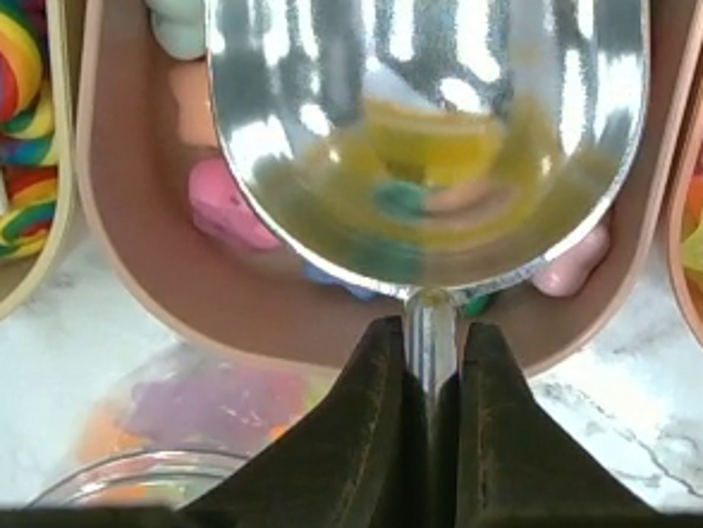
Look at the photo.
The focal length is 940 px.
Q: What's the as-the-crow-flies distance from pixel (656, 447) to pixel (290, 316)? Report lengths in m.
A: 0.10 meters
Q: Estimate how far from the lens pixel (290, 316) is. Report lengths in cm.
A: 19 centimeters
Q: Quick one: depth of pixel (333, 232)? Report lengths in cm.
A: 13 centimeters
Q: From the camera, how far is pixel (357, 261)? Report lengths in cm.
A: 13 centimeters
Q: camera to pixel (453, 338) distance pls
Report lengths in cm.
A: 13 centimeters
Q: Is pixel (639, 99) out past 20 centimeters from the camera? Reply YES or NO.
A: NO
